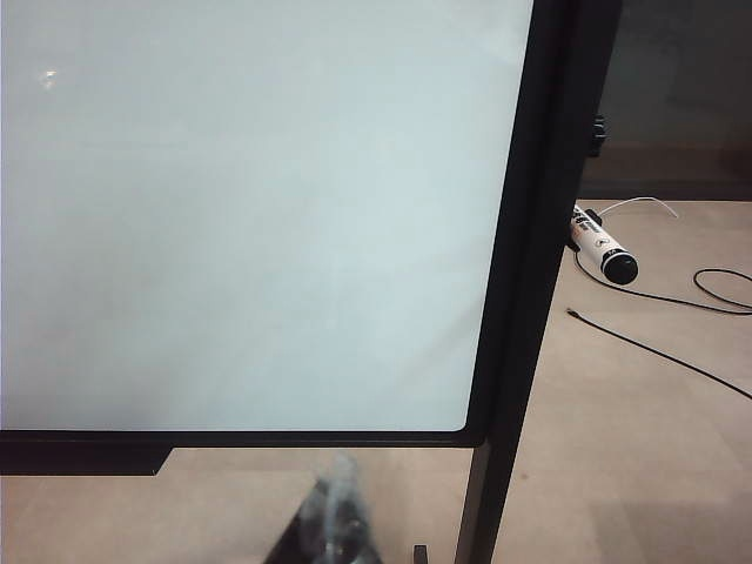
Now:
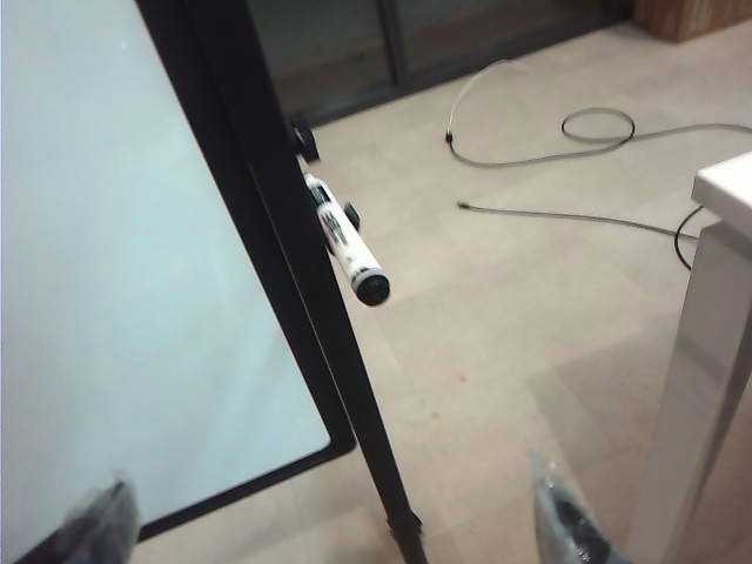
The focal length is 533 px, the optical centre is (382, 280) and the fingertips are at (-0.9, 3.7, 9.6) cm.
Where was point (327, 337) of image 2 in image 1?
[520, 322]
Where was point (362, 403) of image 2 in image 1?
[511, 408]
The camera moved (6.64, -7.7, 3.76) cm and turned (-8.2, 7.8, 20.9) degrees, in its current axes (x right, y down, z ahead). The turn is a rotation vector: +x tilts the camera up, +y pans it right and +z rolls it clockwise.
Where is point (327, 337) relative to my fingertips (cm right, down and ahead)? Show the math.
Same point in image 1: (520, 322)
Lens distortion: small
Corrected for the turn = (520, 322) rotated by (8.2, -7.8, -20.9) degrees = (439, 209)
Shift in y = 209 − 337 = -128 px
Pixels from centre = 209 − 280 = -71 px
Depth = (focal length × move down − pixels from centre × move ahead) ÷ shift = (533 × (-7.7) − (-71) × 3.76) ÷ (-128) = (-4104.1 − (-266.96)) ÷ (-128) = -3837.14 ÷ (-128) = 30.0 cm
Right of the camera = (x − centre x) × depth ÷ focal length = (327 − 382) × 30.0 ÷ 533 = -3.1 cm
Down from the camera = (y − centre y) × depth ÷ focal length = (337 − 280) × 30.0 ÷ 533 = 3.2 cm
Offset = (right, down, depth) − fingertips = (-3.1, 3.2, 30.0) − (-0.9, 3.7, 9.6) = (-2.2, -0.5, 20.4) cm
Between the fingers? no
